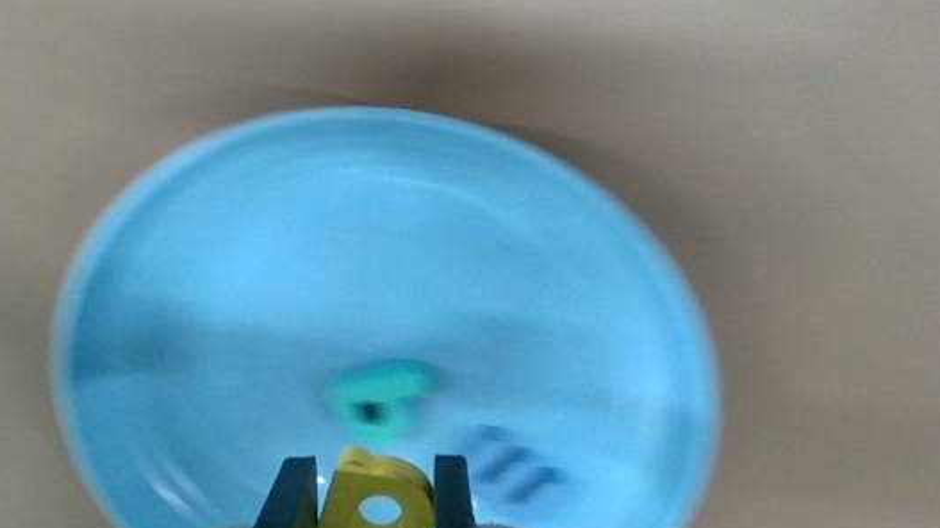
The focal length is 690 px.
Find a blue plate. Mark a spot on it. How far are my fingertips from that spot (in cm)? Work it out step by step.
Where the fingertips would meet: pixel (372, 495), depth ≈ 16.4 cm
Blue plate: pixel (197, 263), depth ≈ 21.7 cm
Forward = object depth - fingertip depth = 21.7 - 16.4 = 5.3 cm
Right of the fingertips ≈ -5.8 cm
Down from the fingertips ≈ -5.3 cm
Straight-line distance = sqrt(forward^2 + right^2 + down^2) = sqrt(5.3^2 + (-5.8)^2 + (-5.3)^2) = 9.5 cm
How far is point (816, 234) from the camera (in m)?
0.204
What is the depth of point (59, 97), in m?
0.210
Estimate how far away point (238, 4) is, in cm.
19.5
